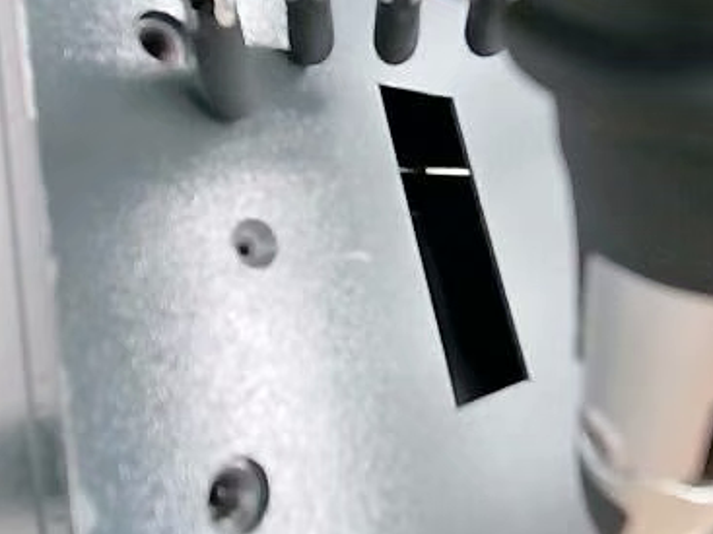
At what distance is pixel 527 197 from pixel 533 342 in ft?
0.175

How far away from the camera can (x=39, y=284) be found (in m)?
0.122

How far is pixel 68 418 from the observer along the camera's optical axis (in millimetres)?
115

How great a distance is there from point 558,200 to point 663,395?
6.72 inches

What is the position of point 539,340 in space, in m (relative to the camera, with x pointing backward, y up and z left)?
(-0.198, -0.024, -0.060)

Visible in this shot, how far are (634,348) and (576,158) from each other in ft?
0.071

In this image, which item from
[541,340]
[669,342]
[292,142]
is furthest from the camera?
[541,340]

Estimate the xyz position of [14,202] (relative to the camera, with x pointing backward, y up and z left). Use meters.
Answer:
(-0.133, 0.014, 0.073)

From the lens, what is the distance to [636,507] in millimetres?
74

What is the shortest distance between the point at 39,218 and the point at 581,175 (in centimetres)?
10.4

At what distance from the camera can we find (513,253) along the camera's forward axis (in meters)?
0.200

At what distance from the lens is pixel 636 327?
64 mm

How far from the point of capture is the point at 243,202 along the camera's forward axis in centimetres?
14.4

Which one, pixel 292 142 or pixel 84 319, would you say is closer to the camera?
pixel 84 319

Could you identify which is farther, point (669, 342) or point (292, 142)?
point (292, 142)

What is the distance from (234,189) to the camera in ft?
0.472

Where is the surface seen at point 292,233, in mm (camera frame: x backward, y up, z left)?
(-150, 8, 16)

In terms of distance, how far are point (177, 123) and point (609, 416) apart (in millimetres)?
111

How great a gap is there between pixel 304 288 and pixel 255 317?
15 millimetres

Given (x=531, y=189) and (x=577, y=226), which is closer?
(x=577, y=226)

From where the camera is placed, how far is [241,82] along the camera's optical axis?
138 millimetres

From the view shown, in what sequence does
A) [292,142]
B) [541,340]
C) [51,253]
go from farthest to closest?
[541,340]
[292,142]
[51,253]

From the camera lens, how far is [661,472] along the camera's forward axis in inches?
2.74
